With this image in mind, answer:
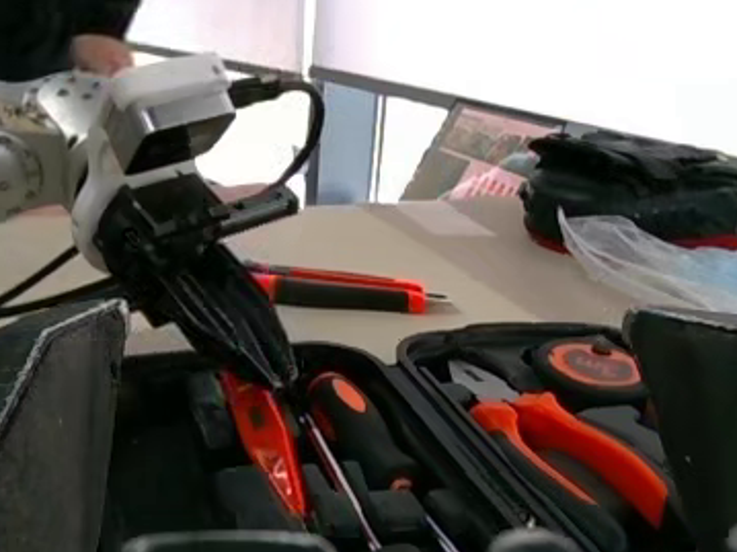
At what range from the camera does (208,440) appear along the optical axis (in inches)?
12.44

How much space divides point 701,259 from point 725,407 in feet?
1.80

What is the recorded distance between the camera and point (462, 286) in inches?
22.66

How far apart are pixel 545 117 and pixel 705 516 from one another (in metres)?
1.10

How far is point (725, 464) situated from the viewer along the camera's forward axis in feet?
0.27

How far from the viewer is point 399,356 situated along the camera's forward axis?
38.1 centimetres

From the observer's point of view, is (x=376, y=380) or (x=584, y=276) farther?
(x=584, y=276)

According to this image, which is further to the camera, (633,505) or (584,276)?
(584,276)

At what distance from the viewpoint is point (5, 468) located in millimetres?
61

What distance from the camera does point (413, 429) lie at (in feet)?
1.09

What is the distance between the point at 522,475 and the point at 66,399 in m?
0.24

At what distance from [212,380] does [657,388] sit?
0.28m

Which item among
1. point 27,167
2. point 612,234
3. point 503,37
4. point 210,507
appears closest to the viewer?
point 210,507

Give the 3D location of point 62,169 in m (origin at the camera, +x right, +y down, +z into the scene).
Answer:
(-0.139, -0.049, 0.365)

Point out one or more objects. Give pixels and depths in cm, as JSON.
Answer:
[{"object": "orange-and-black utility knife", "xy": [352, 294], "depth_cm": 51.7}]

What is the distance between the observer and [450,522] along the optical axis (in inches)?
10.88

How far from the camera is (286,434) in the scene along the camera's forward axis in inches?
12.58

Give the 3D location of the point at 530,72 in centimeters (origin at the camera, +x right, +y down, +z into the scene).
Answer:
(22.6, -28.5, 116.2)
